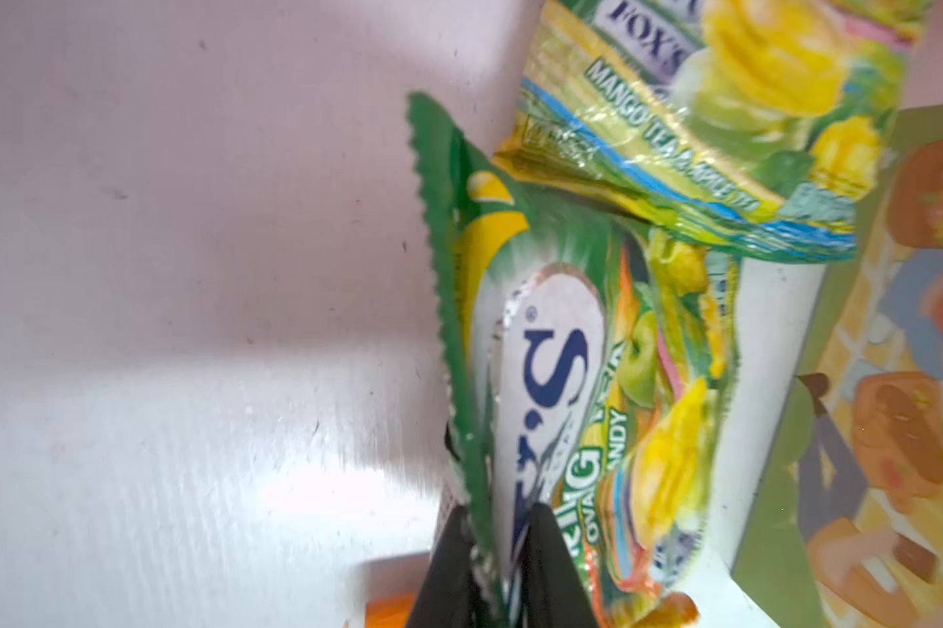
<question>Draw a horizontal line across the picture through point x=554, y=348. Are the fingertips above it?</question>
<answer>no</answer>
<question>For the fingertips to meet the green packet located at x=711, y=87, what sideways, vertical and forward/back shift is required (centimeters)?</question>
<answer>6.0 centimetres right / 7.8 centimetres up / 6.6 centimetres forward</answer>
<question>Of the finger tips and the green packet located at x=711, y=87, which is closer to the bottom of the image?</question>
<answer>the finger tips</answer>
